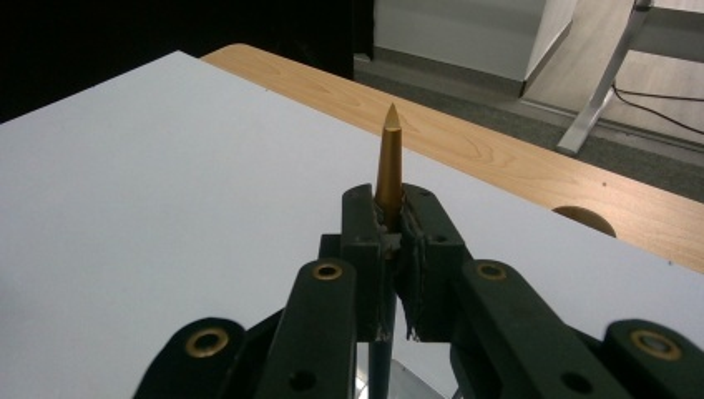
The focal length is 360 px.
1. How far does the spot at <578, 205> lie from the point of view of this shot?
A. 30cm
B. 14cm
A
2. Which of the spot at <210, 128> or the spot at <439, 178> is the shorter distance from the camera?
A. the spot at <439, 178>
B. the spot at <210, 128>
A
3. How far back from the lens is the spot at <47, 351>?
A. 22cm
B. 11cm
A
4. Say how far the spot at <578, 205> is from the spot at <47, 351>.
A. 39cm
B. 85cm
A
5. Depth reading at the spot at <620, 80>?
A. 98cm
B. 61cm
C. 38cm
D. 157cm
D
6. At what distance from the camera does the spot at <527, 34> appear?
A. 237cm
B. 407cm
C. 697cm
D. 139cm
D
7. Between the spot at <527, 34> and the spot at <210, 128>, how far is it?
A. 867cm
B. 260cm
C. 475cm
D. 142cm
D
8. I'd like the distance from the camera to the spot at <580, 138>.
A. 59cm
B. 127cm
B
